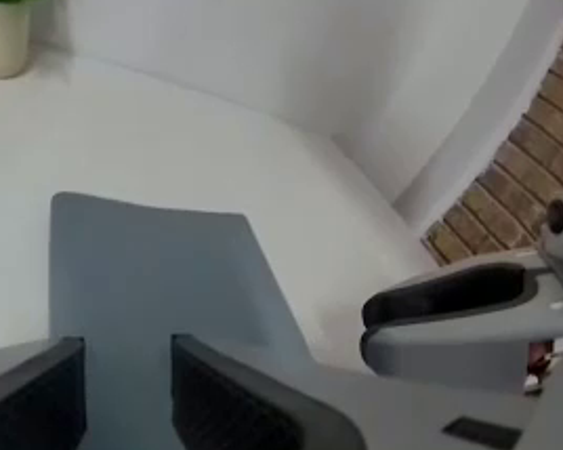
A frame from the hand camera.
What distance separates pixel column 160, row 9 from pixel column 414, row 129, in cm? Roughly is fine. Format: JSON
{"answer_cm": 57}
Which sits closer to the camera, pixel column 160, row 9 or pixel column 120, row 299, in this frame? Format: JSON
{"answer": "pixel column 120, row 299"}
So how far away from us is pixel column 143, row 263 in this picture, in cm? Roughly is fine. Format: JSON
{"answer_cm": 15}
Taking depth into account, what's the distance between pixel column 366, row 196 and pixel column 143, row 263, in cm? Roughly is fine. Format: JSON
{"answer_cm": 46}
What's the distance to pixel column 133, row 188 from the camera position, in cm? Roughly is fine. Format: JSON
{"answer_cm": 23}
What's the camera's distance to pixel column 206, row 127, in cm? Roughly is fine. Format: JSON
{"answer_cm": 40}
